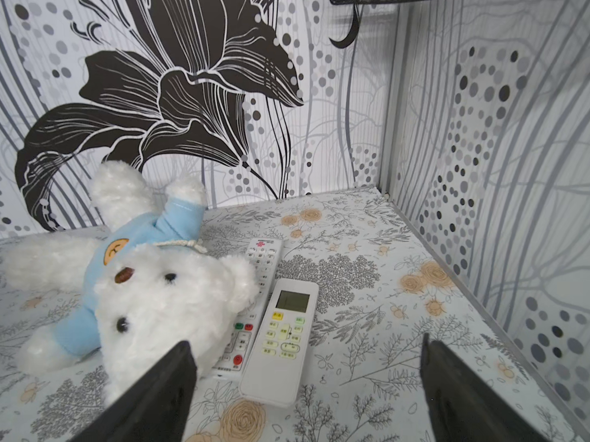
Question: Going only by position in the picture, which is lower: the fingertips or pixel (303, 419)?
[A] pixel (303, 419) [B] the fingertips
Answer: A

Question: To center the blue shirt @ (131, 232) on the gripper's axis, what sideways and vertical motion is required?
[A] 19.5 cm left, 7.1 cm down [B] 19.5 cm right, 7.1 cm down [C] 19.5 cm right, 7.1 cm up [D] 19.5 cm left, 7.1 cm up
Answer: A

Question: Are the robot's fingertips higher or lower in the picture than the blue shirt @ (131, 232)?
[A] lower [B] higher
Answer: A

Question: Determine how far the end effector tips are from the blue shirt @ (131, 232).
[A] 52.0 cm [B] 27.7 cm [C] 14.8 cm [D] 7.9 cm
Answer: B

